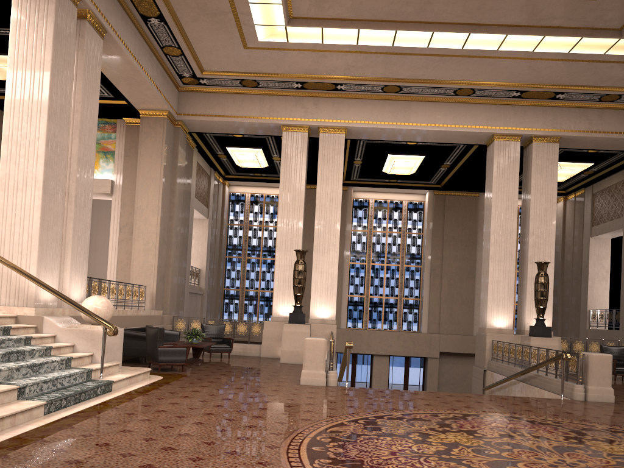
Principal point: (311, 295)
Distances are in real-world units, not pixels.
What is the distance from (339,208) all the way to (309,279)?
6.95 metres

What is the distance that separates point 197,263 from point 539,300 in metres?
11.7

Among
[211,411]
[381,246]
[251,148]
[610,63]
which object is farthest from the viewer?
[381,246]

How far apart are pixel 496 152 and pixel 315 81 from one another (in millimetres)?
5232

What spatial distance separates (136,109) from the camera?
46.4 feet

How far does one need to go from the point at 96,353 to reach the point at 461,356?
1616 centimetres

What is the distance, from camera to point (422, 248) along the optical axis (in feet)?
71.8

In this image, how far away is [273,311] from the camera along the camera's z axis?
14.6 meters

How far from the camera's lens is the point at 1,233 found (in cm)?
831

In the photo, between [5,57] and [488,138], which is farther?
[488,138]

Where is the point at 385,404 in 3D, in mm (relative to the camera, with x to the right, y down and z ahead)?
(1036, 1542, 7573)

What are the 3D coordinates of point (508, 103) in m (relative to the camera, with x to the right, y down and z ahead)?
(5.29, -5.16, 14.44)

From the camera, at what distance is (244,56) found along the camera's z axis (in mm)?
12903

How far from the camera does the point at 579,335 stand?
19532 mm

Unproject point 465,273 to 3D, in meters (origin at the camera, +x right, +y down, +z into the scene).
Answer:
(6.06, -0.88, 21.15)

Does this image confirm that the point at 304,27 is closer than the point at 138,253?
Yes

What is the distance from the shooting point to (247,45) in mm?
12355

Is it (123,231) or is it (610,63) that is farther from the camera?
(123,231)

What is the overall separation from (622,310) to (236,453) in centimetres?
1601

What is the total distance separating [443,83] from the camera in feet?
44.8

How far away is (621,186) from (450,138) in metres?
6.57

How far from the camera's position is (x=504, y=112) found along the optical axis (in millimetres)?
14434

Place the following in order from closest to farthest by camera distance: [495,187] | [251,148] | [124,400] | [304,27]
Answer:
1. [124,400]
2. [304,27]
3. [495,187]
4. [251,148]
